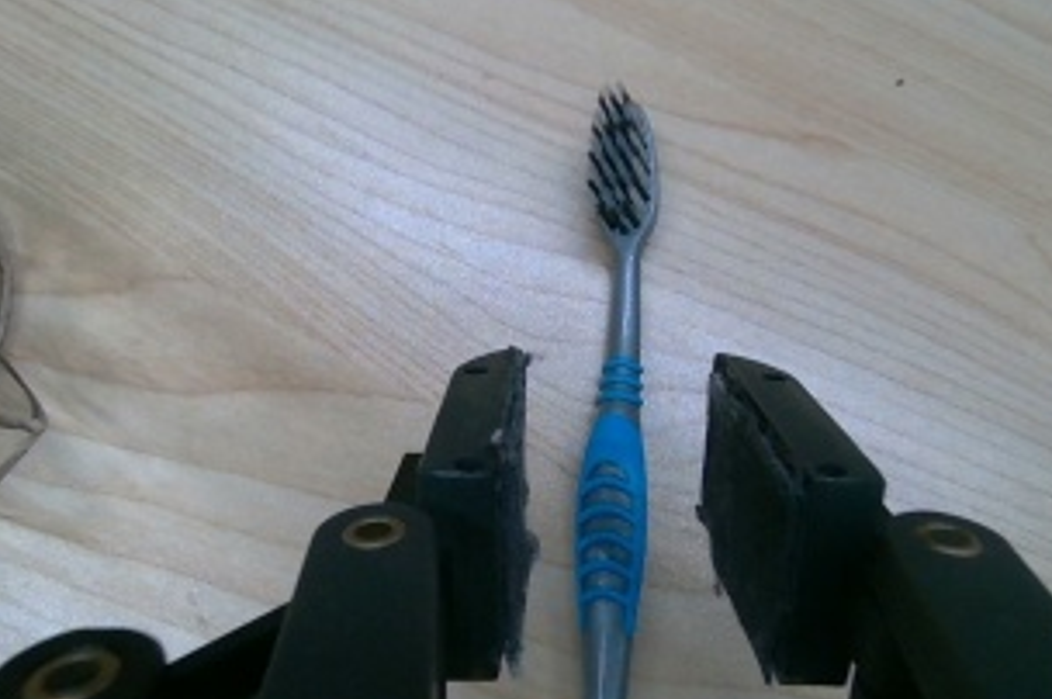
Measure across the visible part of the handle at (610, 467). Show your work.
Real span ≈ 4.4 cm
Endpoints: (610, 361), (610, 600)
Span in pixels = 600 - 361 = 239 px
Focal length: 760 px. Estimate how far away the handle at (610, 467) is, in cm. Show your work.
Depth = focal length * real span / span in pixels = 760 * 4.4 / 239 = 14.0 cm
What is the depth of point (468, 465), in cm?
7.8
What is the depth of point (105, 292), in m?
0.15
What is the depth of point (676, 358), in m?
0.15
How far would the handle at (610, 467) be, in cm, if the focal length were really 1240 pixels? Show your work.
Depth = focal length * real span / span in pixels = 1240 * 4.4 / 239 = 22.8 cm
